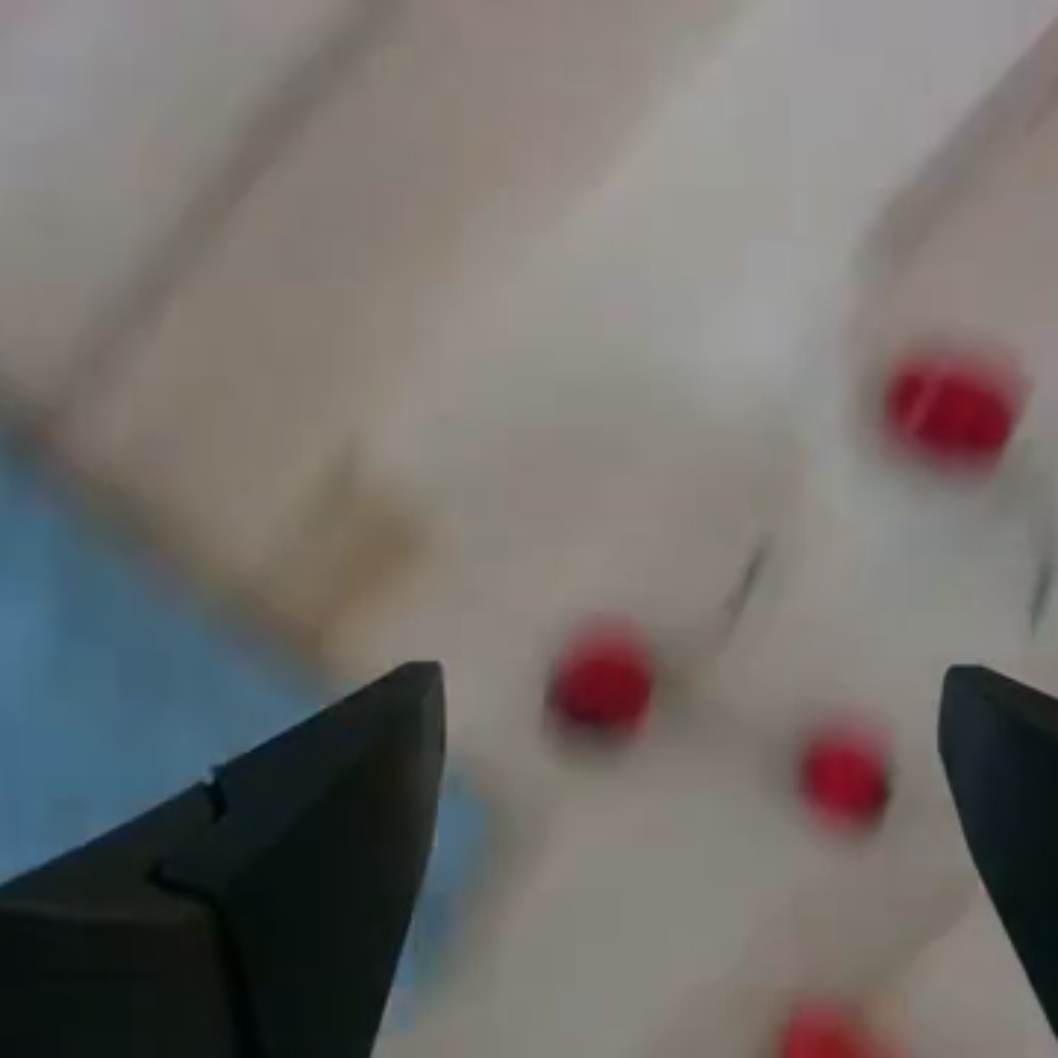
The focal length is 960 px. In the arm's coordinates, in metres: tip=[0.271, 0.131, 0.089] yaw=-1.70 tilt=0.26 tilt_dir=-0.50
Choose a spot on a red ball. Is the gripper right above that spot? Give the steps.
Red ball: at (598, 700)
Where the gripper would land: (622, 586)
Error right in the image ≈ -0.005 m
Error up in the image ≈ -0.021 m
Image right, in the arm's axes = (cos(yaw), sin(yaw)) = (cos(-1.70), sin(-1.70)) = (-0.129, -0.992)
Image up, in the arm's axes = (-sin(yaw), cos(yaw)) = (0.992, -0.129)
Move = error right × image right + error up × image up = -0.005 × (-0.129, -0.992) + (-0.021) × (0.992, -0.129) = (-0.020, 0.008) m
Target = tip + move = (0.271, 0.131) + (-0.020, 0.008) = (0.251, 0.139) m
Length of the move = √((-0.020)² + 0.008²) = 0.022 m
Lined up (within 0.02 m)? 0.022 ≥ 0.02, so no
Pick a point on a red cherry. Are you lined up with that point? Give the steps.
Red cherry: at (950, 395)
Where the gripper would land: (622, 586)
Error right in the image ≈ 0.060 m
Error up in the image ≈ 0.038 m
Image right, in the arm's axes = (cos(yaw), sin(yaw)) = (cos(-1.70), sin(-1.70)) = (-0.129, -0.992)
Image up, in the arm's axes = (-sin(yaw), cos(yaw)) = (0.992, -0.129)
Move = error right × image right + error up × image up = 0.060 × (-0.129, -0.992) + 0.038 × (0.992, -0.129) = (0.030, -0.064) m
Target = tip + move = (0.271, 0.131) + (0.030, -0.064) = (0.301, 0.067) m
Length of the move = √(0.030² + (-0.064)²) = 0.071 m
Lined up (within 0.02 m)? 0.071 ≥ 0.02, so no
